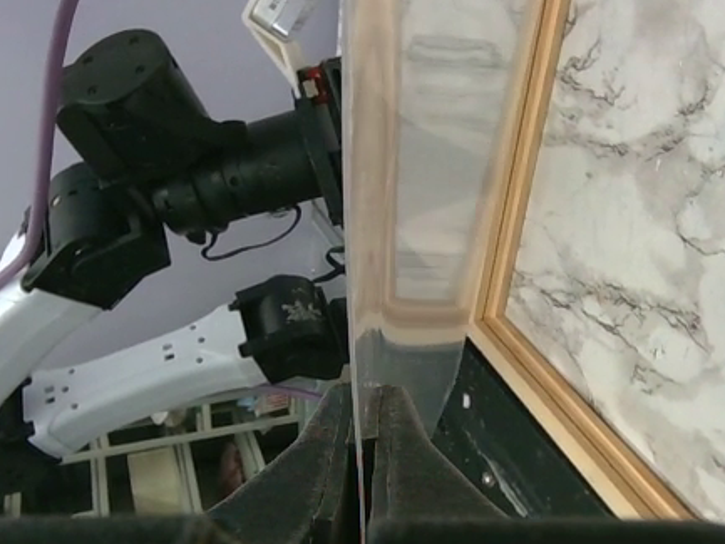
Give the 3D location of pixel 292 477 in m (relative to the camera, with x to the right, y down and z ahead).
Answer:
(-0.010, 0.028, 0.089)

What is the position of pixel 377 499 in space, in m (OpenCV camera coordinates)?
(0.002, 0.028, 0.079)

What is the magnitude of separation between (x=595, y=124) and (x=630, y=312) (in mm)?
103

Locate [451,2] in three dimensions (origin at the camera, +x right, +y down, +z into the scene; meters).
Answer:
(0.050, -0.149, 0.370)

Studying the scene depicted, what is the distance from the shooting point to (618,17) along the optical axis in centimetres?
32.7

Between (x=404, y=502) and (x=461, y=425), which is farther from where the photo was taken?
(x=461, y=425)

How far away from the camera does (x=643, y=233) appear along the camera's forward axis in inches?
12.80

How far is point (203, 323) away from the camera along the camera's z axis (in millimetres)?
569

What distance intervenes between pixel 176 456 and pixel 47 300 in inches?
103.00

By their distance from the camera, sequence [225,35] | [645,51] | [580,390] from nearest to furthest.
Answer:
[645,51] < [580,390] < [225,35]

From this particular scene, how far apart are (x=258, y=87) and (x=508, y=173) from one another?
441 millimetres

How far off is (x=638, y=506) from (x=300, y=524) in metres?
0.308

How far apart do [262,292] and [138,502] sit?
8.119 feet

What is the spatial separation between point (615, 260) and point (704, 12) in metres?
0.126

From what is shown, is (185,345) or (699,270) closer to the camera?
(699,270)

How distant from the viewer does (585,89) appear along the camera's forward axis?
357 mm

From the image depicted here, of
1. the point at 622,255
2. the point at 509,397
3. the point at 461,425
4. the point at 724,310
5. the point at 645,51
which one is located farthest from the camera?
the point at 461,425

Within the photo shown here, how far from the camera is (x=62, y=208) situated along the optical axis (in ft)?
1.363

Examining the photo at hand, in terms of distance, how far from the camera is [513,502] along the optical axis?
1.542ft

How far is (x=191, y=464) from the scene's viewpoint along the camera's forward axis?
283.3cm

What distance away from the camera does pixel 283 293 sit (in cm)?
57.5

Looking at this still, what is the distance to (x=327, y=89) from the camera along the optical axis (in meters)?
0.386

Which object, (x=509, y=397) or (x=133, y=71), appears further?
(x=509, y=397)
